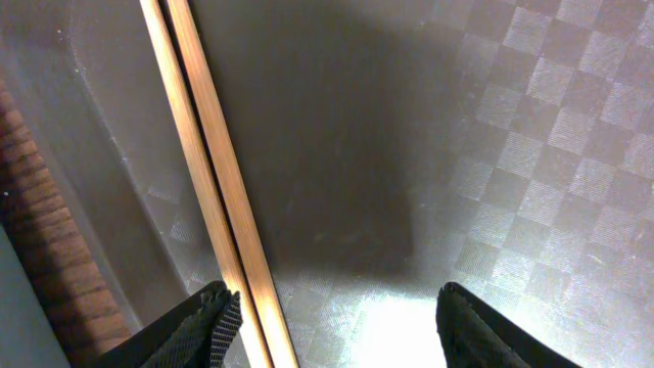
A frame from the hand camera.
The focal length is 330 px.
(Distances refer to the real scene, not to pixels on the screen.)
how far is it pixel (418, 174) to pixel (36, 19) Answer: ~14.9 centimetres
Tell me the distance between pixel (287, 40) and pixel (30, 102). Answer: ~10.0 centimetres
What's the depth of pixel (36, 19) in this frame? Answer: ~12.0 centimetres
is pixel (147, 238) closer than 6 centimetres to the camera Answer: no
